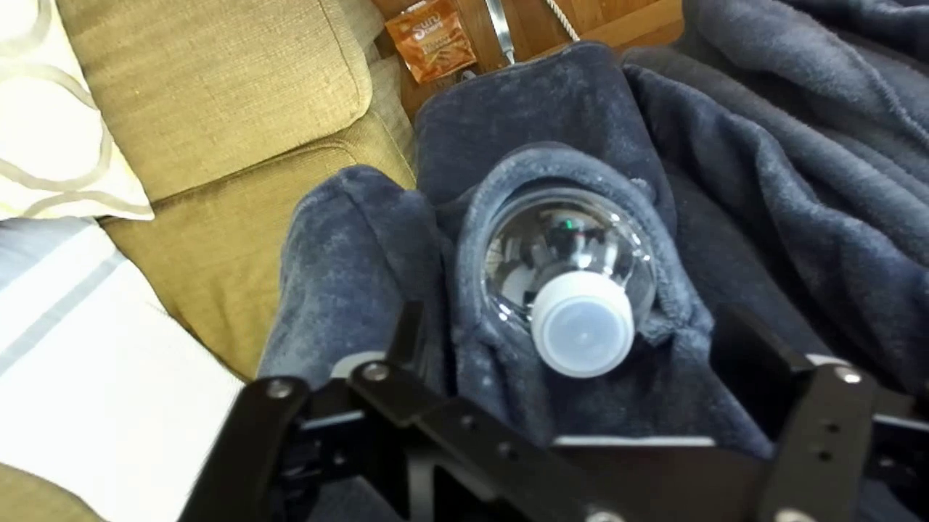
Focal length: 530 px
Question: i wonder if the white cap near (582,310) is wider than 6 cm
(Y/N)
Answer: N

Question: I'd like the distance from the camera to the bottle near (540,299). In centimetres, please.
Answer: Approximately 14.8 cm

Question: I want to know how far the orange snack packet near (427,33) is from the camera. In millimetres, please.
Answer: Approximately 1064 mm

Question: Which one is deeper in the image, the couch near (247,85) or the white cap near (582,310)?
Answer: The couch

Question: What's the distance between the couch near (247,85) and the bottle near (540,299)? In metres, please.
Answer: Approximately 0.656 m

